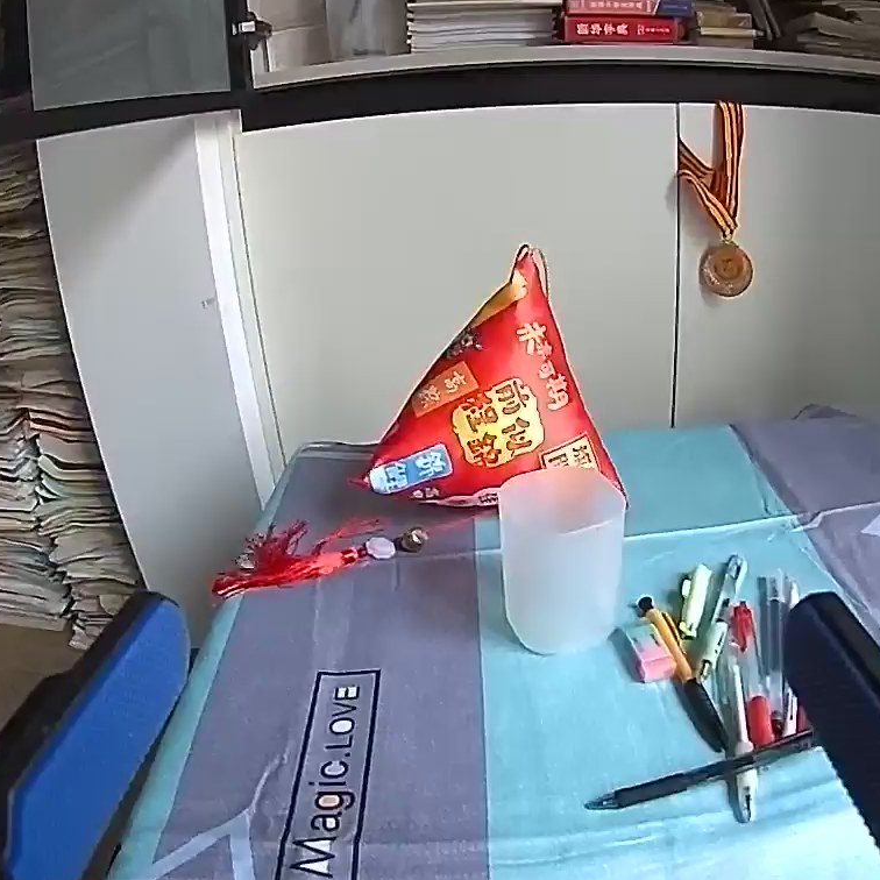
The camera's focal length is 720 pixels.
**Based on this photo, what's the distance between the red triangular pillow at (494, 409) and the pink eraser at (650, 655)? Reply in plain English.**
The segment joining the red triangular pillow at (494, 409) and the pink eraser at (650, 655) has a length of 205 millimetres.

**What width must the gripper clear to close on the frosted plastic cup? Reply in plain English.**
The real width of the frosted plastic cup is roughly 69 millimetres.

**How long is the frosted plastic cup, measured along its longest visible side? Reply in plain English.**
The maximum extent of the frosted plastic cup is roughly 114 millimetres.

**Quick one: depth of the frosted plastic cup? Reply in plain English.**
The frosted plastic cup appears at a camera distance of 402 millimetres.

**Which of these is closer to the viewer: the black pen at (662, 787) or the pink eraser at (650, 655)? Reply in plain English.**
Between the pink eraser at (650, 655) and the black pen at (662, 787), the nearer to the camera turns out to be the black pen.

